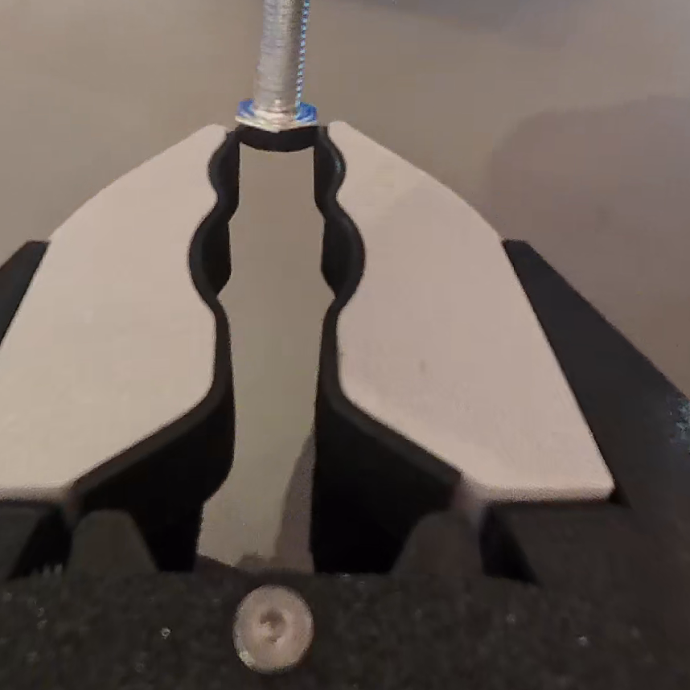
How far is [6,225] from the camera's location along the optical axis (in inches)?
9.00

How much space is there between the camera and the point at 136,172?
102 millimetres

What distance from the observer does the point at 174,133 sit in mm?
245

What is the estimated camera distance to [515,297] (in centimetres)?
8.8

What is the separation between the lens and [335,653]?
56mm
